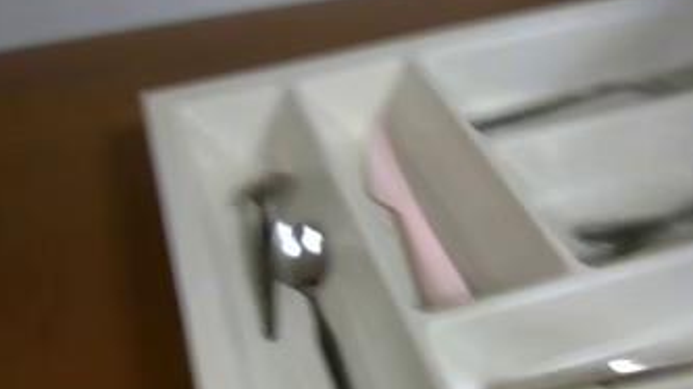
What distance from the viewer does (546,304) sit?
0.304 meters

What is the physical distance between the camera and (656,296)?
32.2 cm

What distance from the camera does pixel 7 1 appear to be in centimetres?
55.9

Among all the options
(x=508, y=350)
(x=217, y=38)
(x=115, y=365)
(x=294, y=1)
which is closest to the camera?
(x=508, y=350)

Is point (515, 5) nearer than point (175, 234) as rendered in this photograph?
No

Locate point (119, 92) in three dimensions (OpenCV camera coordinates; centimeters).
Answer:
(-17.8, -8.0, 52.1)

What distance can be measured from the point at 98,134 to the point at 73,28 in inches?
6.29

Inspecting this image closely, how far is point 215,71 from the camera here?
0.536 m

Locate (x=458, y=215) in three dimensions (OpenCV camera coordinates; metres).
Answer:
(0.064, 0.012, 0.396)

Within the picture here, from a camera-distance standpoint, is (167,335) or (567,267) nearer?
(567,267)

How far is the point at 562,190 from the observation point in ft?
1.348

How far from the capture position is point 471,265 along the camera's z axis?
374 millimetres

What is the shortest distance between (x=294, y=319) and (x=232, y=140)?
0.462 ft

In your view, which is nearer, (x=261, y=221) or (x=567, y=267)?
(x=567, y=267)

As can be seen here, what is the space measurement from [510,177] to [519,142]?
0.113 feet

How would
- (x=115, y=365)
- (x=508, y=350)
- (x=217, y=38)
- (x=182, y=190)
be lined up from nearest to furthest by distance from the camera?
(x=508, y=350), (x=115, y=365), (x=182, y=190), (x=217, y=38)

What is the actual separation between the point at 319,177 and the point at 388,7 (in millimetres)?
269

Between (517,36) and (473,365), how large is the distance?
0.246 m

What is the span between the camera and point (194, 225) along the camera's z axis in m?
0.336

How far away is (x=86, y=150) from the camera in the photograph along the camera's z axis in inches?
18.37

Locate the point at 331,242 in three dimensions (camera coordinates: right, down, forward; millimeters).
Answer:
(-9, 26, 371)

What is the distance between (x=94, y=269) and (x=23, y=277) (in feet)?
0.138

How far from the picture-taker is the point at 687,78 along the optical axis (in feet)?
1.644
